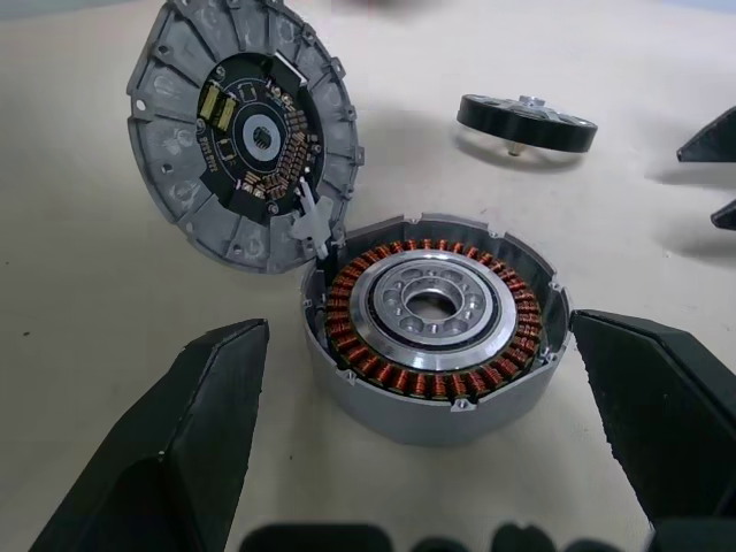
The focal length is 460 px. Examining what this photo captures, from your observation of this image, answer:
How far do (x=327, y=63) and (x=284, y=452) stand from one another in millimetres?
140

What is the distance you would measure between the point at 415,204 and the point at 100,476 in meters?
0.206

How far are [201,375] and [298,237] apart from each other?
0.097 meters

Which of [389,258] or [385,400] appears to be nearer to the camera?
[385,400]

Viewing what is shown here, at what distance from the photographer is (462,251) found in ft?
0.617

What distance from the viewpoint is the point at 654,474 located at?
0.245ft

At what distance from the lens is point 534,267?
0.559 ft

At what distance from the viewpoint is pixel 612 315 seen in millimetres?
92

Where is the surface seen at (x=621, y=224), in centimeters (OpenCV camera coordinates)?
(12.9, -2.8, 23.2)

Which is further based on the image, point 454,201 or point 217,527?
point 454,201

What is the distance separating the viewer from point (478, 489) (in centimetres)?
13.4

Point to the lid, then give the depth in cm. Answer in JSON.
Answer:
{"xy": [240, 144], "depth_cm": 15.0}

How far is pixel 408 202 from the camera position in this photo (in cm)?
24.4

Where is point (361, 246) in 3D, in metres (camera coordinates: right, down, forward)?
(-0.003, -0.013, 0.187)

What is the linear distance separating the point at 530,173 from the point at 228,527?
248 mm

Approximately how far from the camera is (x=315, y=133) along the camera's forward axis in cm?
17.6

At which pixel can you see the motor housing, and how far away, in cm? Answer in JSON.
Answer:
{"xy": [437, 323], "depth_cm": 15.2}

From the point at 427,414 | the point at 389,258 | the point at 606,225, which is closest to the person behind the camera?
the point at 427,414

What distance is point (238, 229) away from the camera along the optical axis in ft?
0.477
